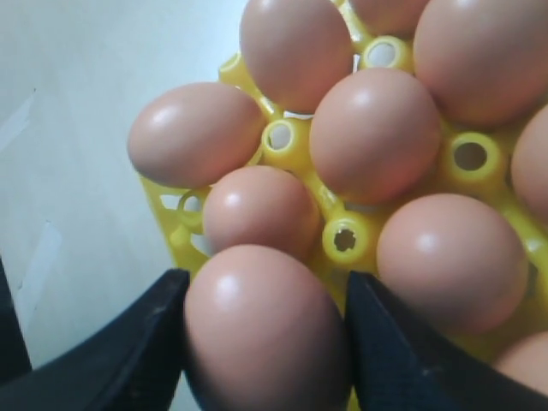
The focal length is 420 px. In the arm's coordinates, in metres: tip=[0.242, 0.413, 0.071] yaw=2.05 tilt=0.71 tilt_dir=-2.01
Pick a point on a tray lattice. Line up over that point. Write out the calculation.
Tray lattice: pixel (347, 239)
Where the gripper would land: (271, 299)
Gap right in the picture ≈ 0.013 m
Gap up in the picture ≈ 0.019 m
Picture right, in the arm's axes = (cos(yaw), sin(yaw)) = (cos(2.05), sin(2.05)) = (-0.461, 0.887)
Picture up, in the arm's axes = (-sin(yaw), cos(yaw)) = (-0.887, -0.461)
Move = gap right * picture right + gap up * picture up = 0.013 * (-0.461, 0.887) + 0.019 * (-0.887, -0.461) = (-0.023, 0.003) m
Target = tip + move = (0.242, 0.413) + (-0.023, 0.003) = (0.219, 0.416) m
Length of the move = sqrt((-0.023)^2 + 0.003^2) = 0.023 m
Lined up to begin with (within 0.02 m)? 0.023 >= 0.02, so no
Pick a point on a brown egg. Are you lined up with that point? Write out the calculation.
Brown egg: pixel (265, 333)
Where the gripper would land: (271, 299)
Gap right in the picture ≈ 0.012 m
Gap up in the picture ≈ -0.005 m
Picture right, in the arm's axes = (cos(yaw), sin(yaw)) = (cos(2.05), sin(2.05)) = (-0.461, 0.887)
Picture up, in the arm's axes = (-sin(yaw), cos(yaw)) = (-0.887, -0.461)
Move = gap right * picture right + gap up * picture up = 0.012 * (-0.461, 0.887) + (-0.005) * (-0.887, -0.461) = (-0.001, 0.013) m
Target = tip + move = (0.242, 0.413) + (-0.001, 0.013) = (0.241, 0.426) m
Length of the move = sqrt((-0.001)^2 + 0.013^2) = 0.013 m
Lined up (within 0.02 m)? 0.013 < 0.02, so yes
